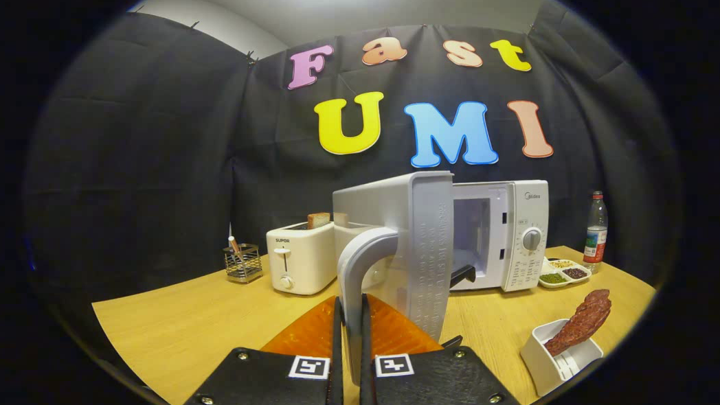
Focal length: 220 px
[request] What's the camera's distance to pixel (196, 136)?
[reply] 82 cm
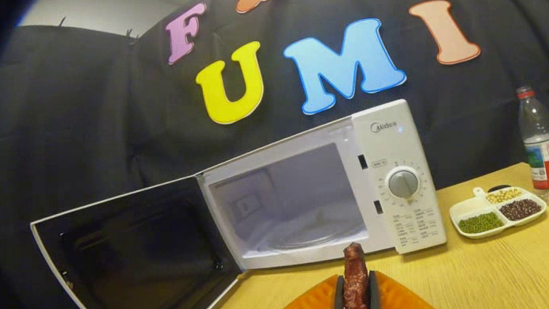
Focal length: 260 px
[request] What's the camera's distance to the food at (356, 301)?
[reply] 9 cm
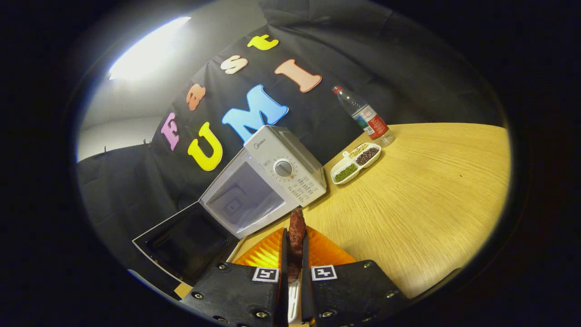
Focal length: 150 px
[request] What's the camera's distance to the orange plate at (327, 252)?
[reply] 9 cm
